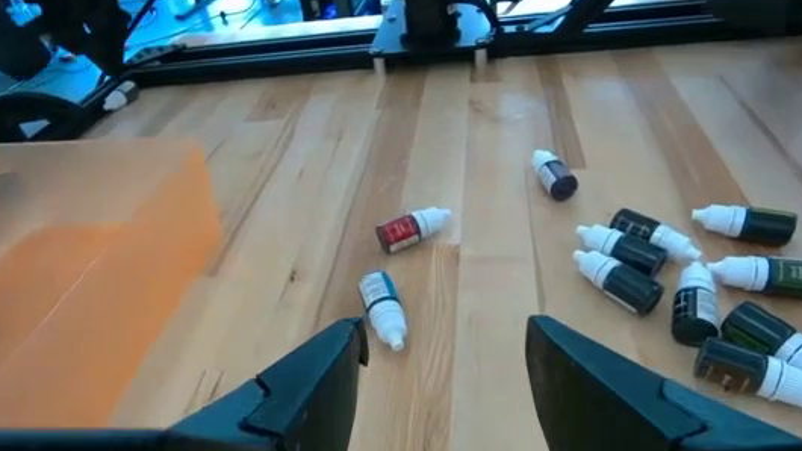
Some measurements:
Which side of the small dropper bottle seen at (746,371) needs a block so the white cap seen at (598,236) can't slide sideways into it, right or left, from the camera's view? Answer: left
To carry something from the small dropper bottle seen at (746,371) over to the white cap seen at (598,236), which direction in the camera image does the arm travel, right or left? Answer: left
